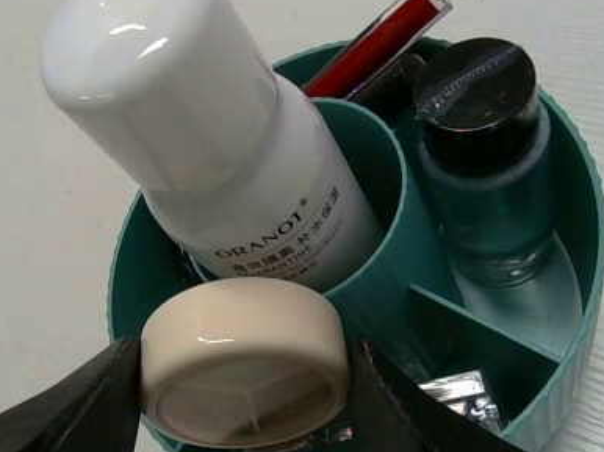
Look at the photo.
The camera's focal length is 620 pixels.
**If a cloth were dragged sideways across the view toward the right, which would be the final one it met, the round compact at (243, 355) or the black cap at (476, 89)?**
the black cap

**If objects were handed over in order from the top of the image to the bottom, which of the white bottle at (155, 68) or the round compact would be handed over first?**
the white bottle

